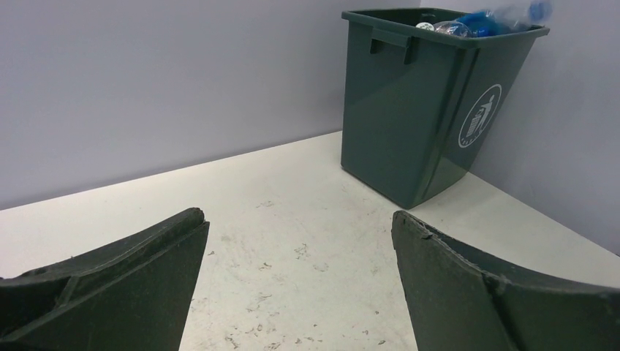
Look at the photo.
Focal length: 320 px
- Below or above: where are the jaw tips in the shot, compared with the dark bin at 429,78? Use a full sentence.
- In the shot, the jaw tips are below the dark bin at 429,78.
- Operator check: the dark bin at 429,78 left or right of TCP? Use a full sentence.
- In this image, the dark bin at 429,78 sits on the gripper's right.
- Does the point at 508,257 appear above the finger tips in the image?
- No.
